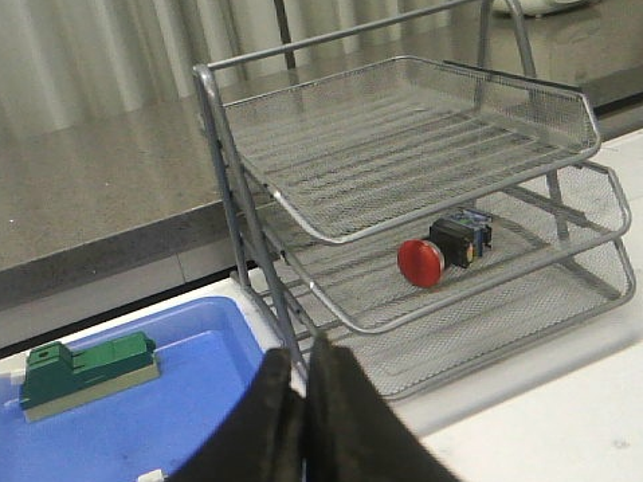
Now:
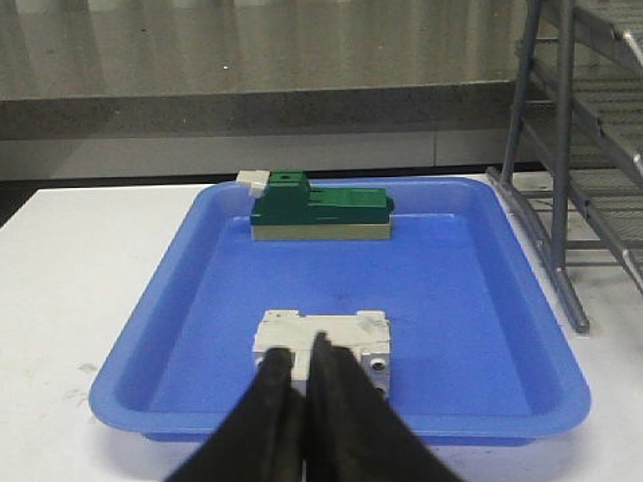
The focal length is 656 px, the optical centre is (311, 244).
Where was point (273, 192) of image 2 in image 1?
[35, 374]
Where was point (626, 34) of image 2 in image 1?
[276, 193]
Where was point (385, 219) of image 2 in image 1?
[150, 360]
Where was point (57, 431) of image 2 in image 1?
out of view
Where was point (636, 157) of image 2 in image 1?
[311, 284]
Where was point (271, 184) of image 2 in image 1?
[31, 367]
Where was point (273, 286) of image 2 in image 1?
[59, 468]
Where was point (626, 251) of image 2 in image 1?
hidden
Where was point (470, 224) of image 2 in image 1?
[225, 338]
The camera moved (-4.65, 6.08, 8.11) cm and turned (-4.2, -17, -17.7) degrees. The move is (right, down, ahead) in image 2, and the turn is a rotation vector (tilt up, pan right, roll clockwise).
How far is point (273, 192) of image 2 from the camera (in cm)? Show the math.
Same point in image 1: (35, 374)
Lens distortion: small
Corrected for the turn = (35, 374) rotated by (4.2, 17, 17.7) degrees = (226, 263)
Parallax in y = 263 − 192 = 71 px
Pixels from centre = 263 − 244 = 19 px
Depth = (focal length × move down − pixels from centre × move ahead) / parallax = (656 × 6.08 − 19 × 8.11) / 71 = (3988.48 − 154.09) / 71 = 3834.39 / 71 = 54.0 cm
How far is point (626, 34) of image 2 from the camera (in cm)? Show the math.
Same point in image 1: (276, 193)
Lens distortion: small
Corrected for the turn = (276, 193) rotated by (4.2, 17, 17.7) degrees = (497, 164)
Parallax in y = 164 − 34 = 130 px
Pixels from centre = 164 − 244 = -80 px
Depth = (focal length × move down − pixels from centre × move ahead) / parallax = (656 × 6.08 − (-80) × 8.11) / 130 = (3988.48 − (-648.8)) / 130 = 4637.28 / 130 = 35.7 cm
